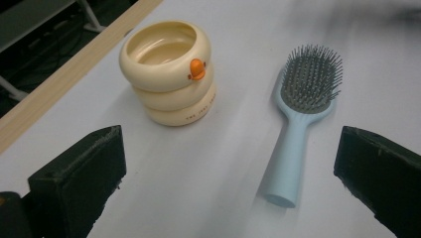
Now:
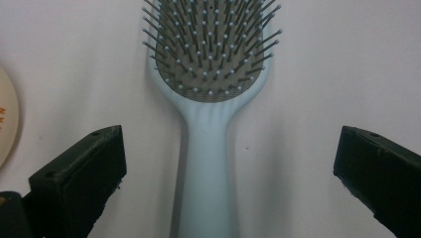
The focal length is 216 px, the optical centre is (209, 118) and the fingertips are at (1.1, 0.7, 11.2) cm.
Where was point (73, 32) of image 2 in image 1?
[240, 75]
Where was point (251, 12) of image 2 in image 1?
[329, 78]
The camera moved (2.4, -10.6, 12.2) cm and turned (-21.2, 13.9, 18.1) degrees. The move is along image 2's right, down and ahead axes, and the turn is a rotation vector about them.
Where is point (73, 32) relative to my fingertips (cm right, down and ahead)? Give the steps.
In image 1: (240, 75)
Lens distortion: small
Without the rotation = (240, 75) rotated by (21.2, -13.9, -18.1) degrees = (157, -19)
Parallax in x = 157 - 73 = 84 px
Pixels from centre = 157 - 209 = -52 px
Depth = (focal length · move right - pixels from centre · move ahead) / parallax = (216 · 2.4 - (-52) · 12.2) / 84 = (518.4 - (-634.4)) / 84 = 1152.8 / 84 = 13.7 cm
Right of the camera ≈ -8.7 cm
Down from the camera ≈ -5.6 cm
Offset = (right, down, depth) - fingertips = (-8.7, -5.6, 13.7) - (1.1, 0.7, 11.2) = (-9.8, -6.3, 2.5) cm
Is that point where the fingertips would close? no
